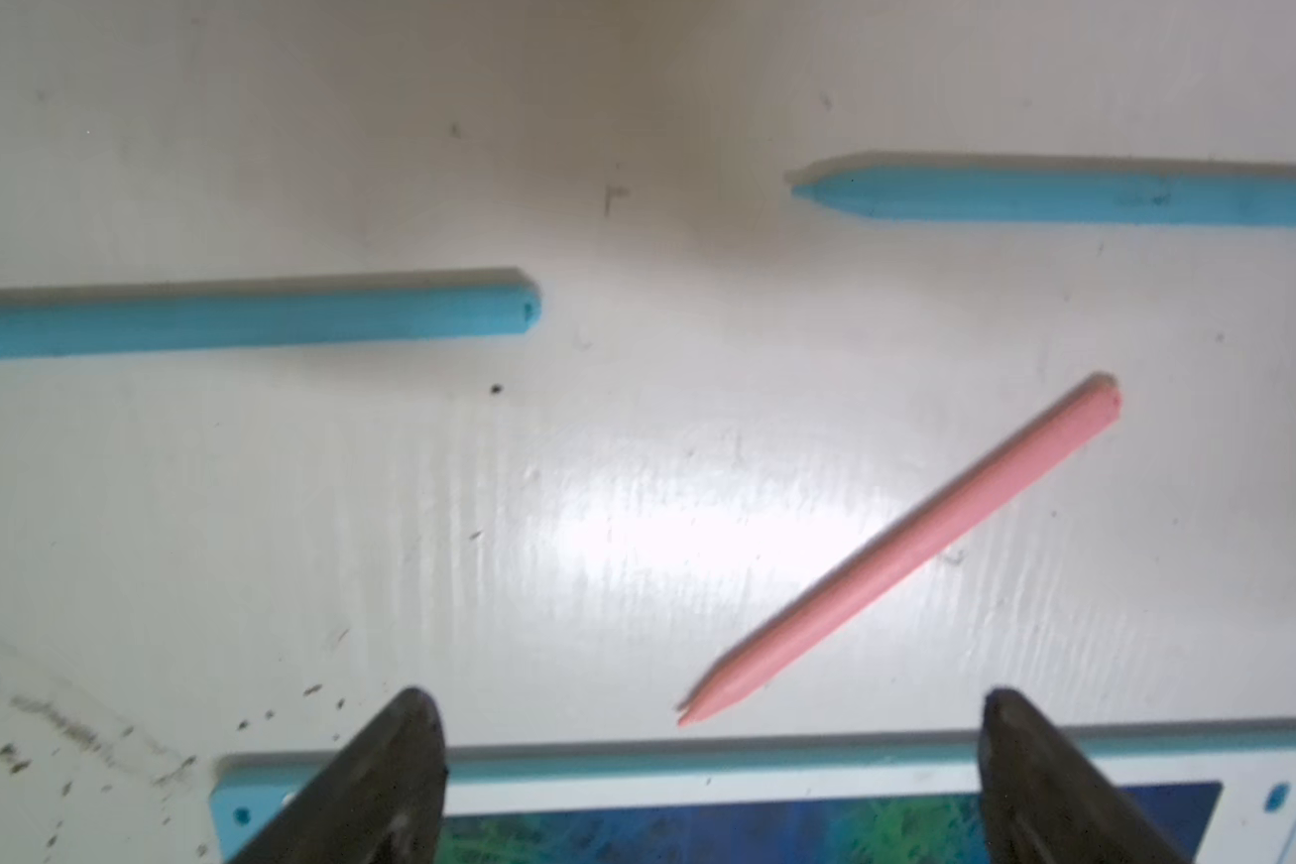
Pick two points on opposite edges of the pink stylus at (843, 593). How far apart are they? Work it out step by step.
Physical size: about 12.2 cm
Opposite edges: (679, 716), (1117, 389)
Apparent size = sqrt((1117 - 679)^2 + (716 - 389)^2) = 547 px
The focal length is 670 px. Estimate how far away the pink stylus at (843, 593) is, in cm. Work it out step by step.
Distance = focal length * physical size / apparent size = 670 * 12.2 / 547 = 14.9 cm
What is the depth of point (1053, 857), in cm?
7.3
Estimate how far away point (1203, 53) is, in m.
0.12
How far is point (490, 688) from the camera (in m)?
0.15
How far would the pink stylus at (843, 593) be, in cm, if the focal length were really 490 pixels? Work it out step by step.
Distance = focal length * physical size / apparent size = 490 * 12.2 / 547 = 10.9 cm
